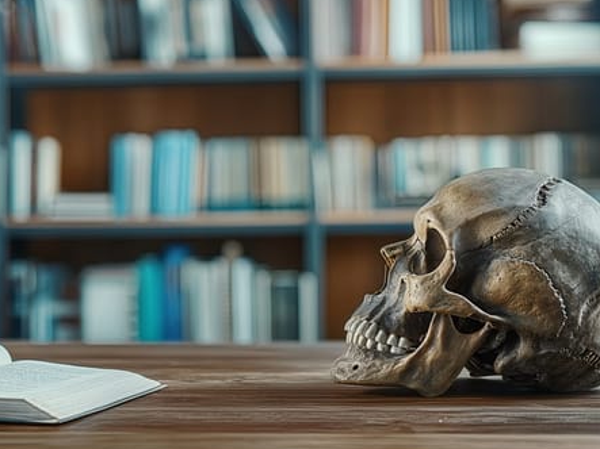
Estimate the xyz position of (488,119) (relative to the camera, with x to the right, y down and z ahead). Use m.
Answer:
(0.57, -0.32, 3.20)

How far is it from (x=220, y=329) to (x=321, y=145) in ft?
1.90

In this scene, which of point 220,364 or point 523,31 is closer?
point 220,364

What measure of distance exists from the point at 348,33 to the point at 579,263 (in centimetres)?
212

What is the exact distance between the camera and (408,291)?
41.4 inches

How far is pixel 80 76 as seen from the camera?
9.84ft

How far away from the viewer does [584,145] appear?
9.66 feet

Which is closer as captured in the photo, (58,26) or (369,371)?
(369,371)

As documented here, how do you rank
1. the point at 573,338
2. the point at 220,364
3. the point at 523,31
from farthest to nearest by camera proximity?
1. the point at 523,31
2. the point at 220,364
3. the point at 573,338

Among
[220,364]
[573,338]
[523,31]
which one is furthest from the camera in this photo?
[523,31]

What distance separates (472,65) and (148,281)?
42.3 inches

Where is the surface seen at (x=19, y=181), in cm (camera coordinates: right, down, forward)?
(-78, -12, 301)

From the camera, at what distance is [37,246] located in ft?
10.8

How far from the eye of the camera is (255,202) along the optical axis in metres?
2.99

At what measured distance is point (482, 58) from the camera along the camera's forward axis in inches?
114

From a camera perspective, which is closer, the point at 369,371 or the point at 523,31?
the point at 369,371

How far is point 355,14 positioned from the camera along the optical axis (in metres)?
2.98

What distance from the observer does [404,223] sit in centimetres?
291

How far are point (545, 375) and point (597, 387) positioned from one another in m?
0.10

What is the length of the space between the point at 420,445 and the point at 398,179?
7.22ft

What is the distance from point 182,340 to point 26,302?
47 centimetres

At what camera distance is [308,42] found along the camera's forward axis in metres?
2.92

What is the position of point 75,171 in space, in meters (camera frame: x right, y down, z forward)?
(-0.68, -0.16, 3.28)
